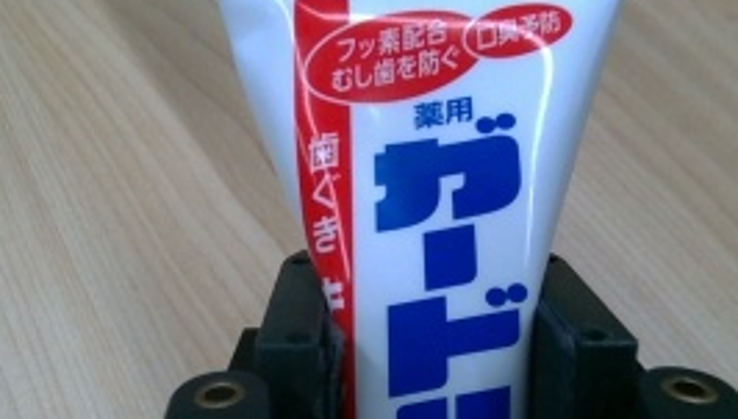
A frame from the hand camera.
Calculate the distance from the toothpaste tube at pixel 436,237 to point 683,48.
20.6cm

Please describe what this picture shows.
A white tube with red and blue Japanese lettering and markings is positioned between two black gripper fingers above a light wood-grain surface.

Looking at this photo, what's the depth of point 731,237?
19.5cm

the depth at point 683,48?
23.6cm

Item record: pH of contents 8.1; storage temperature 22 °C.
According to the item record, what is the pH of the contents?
pH 8.1

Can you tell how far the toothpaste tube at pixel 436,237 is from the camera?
7.7cm

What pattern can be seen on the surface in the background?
The surface has a light wood-grain pattern.

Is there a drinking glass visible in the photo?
No, there is no drinking glass visible.

